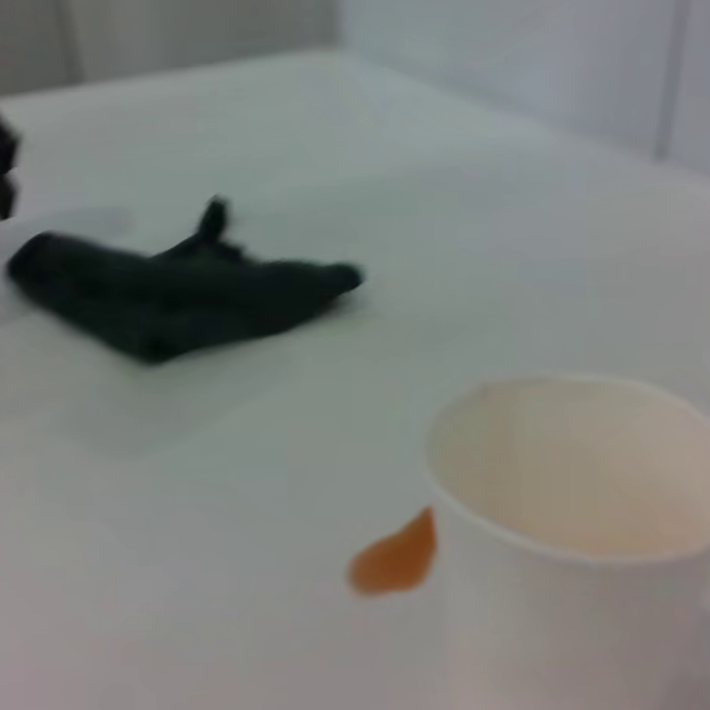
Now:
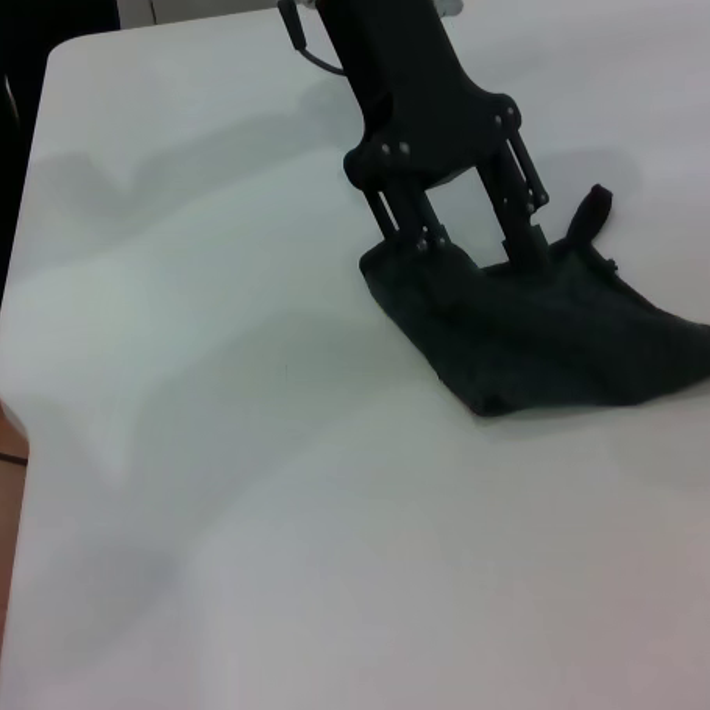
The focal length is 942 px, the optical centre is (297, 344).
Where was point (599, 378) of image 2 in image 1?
[247, 312]
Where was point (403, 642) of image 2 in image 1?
[102, 547]
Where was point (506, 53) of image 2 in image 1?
[123, 118]
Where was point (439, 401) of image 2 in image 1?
[107, 363]
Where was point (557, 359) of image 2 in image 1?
[208, 301]
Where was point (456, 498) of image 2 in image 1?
[136, 429]
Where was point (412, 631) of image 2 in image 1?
[110, 536]
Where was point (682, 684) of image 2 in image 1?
[360, 513]
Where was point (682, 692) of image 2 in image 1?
[362, 518]
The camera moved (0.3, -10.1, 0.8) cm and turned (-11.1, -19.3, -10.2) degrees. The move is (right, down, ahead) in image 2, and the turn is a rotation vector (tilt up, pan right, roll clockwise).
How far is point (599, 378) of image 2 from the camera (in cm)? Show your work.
Same point in image 1: (247, 312)
Lens distortion: small
With the camera's turn undone = (247, 312) rotated by (11.1, 19.3, 10.2) degrees = (598, 140)
Parallax in y = 140 - 378 = -238 px
Pixels from centre = 140 - 344 = -204 px
Depth = (focal length * move down - pixels from centre * move ahead) / parallax = (942 * (-10.1) - (-204) * 0.8) / (-238) = (-9514.2 - (-163.2)) / (-238) = -9351 / (-238) = 39.3 cm
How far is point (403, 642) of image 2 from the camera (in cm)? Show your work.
Same point in image 1: (102, 547)
Lens distortion: small
With the camera's turn undone = (102, 547) rotated by (11.1, 19.3, 10.2) degrees = (407, 351)
Parallax in y = 351 - 642 = -291 px
Pixels from centre = 351 - 344 = 7 px
Depth = (focal length * move down - pixels from centre * move ahead) / parallax = (942 * (-10.1) - 7 * 0.8) / (-291) = (-9514.2 - 5.6) / (-291) = -9519.8 / (-291) = 32.7 cm
